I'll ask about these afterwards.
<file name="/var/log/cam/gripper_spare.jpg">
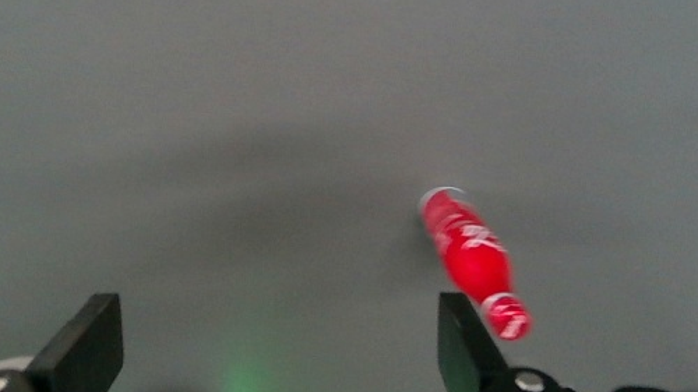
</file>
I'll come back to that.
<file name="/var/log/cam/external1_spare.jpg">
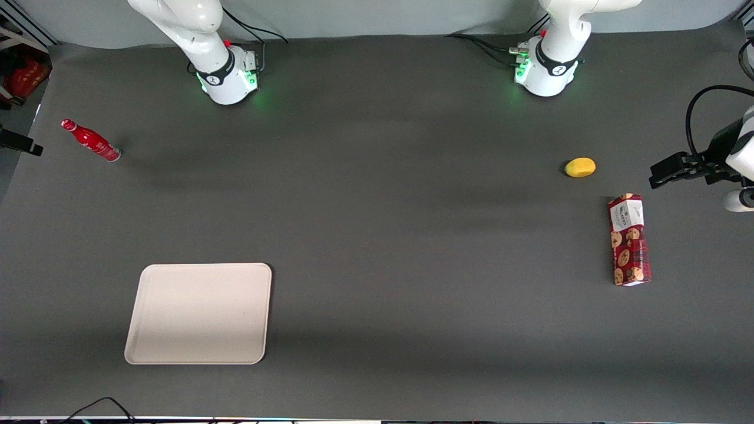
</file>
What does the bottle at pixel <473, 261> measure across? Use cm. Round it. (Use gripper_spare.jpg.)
approximately 5 centimetres
